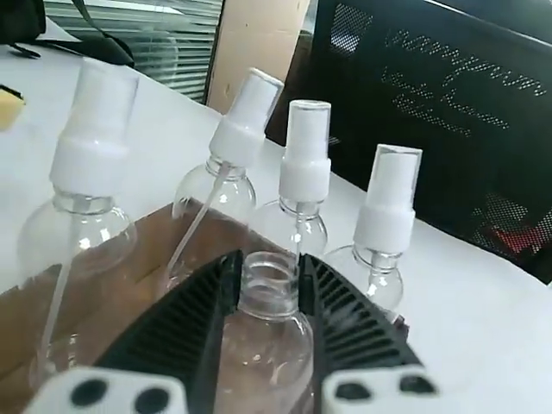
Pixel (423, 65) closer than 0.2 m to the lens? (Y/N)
N
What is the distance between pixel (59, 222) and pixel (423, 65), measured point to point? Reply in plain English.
0.469 m
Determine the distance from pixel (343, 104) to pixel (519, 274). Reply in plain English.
My estimate is 0.319 m.
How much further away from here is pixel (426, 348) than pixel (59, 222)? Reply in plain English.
by 0.134 m
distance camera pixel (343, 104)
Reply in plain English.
The depth is 0.568 m.
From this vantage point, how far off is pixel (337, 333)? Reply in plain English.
Roughly 0.094 m from the viewpoint.
